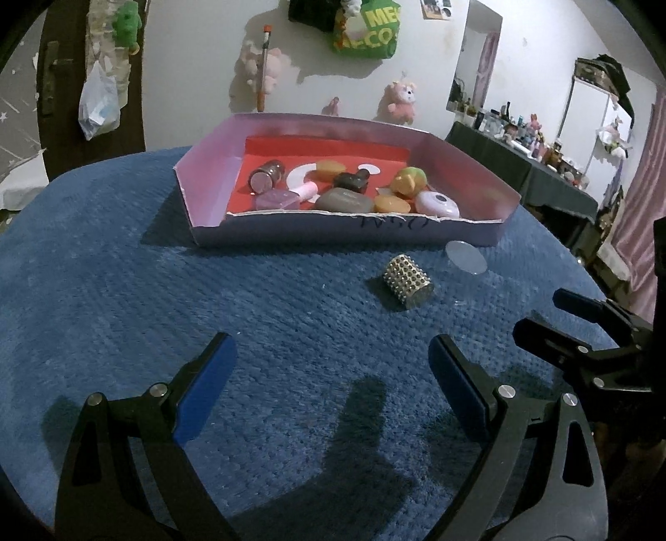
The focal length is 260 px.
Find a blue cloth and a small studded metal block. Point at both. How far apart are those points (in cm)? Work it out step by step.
Blue cloth: at (331, 433), depth ≈ 10.3 cm
Small studded metal block: at (410, 284), depth ≈ 16.0 cm
Gap in the image plane ≈ 8.4 cm
Depth gap = 16.0 - 10.3 = 5.7 cm
Straight-line distance = √(gap in the image plane² + depth gap²) = √(8.4² + 5.7²) = 10.2 cm
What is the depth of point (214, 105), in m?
1.04
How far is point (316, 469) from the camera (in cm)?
8.9
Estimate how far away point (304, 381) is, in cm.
12.2
